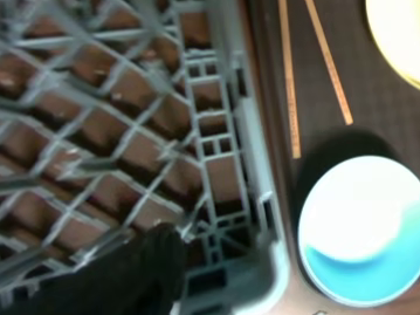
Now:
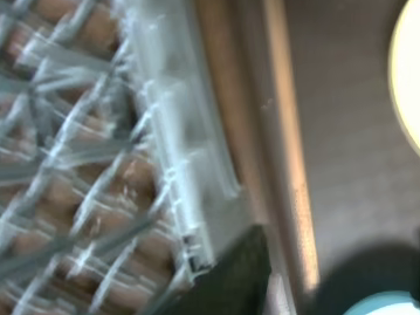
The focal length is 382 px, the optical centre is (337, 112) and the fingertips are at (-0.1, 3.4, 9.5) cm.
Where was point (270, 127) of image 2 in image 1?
[271, 33]
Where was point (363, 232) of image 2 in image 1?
[336, 122]
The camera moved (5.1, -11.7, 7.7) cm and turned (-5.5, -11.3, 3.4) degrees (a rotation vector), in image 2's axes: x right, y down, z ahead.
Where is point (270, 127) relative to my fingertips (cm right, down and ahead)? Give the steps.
Same point in image 1: (271, 33)
Lens distortion: small
With the camera's turn undone = (271, 33) rotated by (5.5, 11.3, -3.4) degrees = (341, -3)
Disparity in y = -3 - 127 = -130 px
Pixels from centre = -3 - 112 = -115 px
Depth = (focal length * move down - pixels from centre * move ahead) / disparity = (382 * (-11.7) - (-115) * 7.7) / (-130) = (-4469.4 - (-885.5)) / (-130) = -3583.9 / (-130) = 27.6 cm
Right of the camera = (x - centre x) * depth / focal length = (270 - 337) * 27.6 / 382 = -4.8 cm
Down from the camera = (y - centre y) * depth / focal length = (127 - 112) * 27.6 / 382 = 1.1 cm
Offset = (right, down, depth) - fingertips = (-4.8, 1.1, 27.6) - (-0.1, 3.4, 9.5) = (-4.7, -2.3, 18.1) cm
Between the fingers? no
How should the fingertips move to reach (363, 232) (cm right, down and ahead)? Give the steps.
Same point in image 1: (336, 122)
Lens distortion: small
With the camera's turn undone = (336, 122) rotated by (5.5, 11.3, -3.4) degrees = (412, 83)
Disparity in y = 83 - 232 = -149 px
Pixels from centre = 83 - 112 = -29 px
Depth = (focal length * move down - pixels from centre * move ahead) / disparity = (382 * (-11.7) - (-29) * 7.7) / (-149) = (-4469.4 - (-223.3)) / (-149) = -4246.1 / (-149) = 28.5 cm
Right of the camera = (x - centre x) * depth / focal length = (363 - 337) * 28.5 / 382 = 1.9 cm
Down from the camera = (y - centre y) * depth / focal length = (232 - 112) * 28.5 / 382 = 9.0 cm
Offset = (right, down, depth) - fingertips = (1.9, 9.0, 28.5) - (-0.1, 3.4, 9.5) = (2.0, 5.6, 19.0) cm
Between the fingers? no
